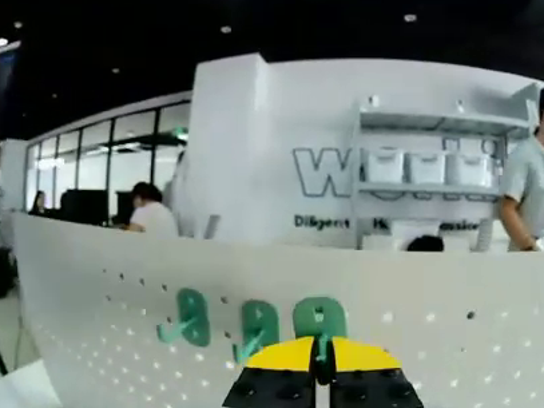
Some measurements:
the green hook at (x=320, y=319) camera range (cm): 12
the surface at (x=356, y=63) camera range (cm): 251
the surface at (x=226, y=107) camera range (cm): 270
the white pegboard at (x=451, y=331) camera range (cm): 13
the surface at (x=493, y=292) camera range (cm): 12
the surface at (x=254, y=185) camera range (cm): 268
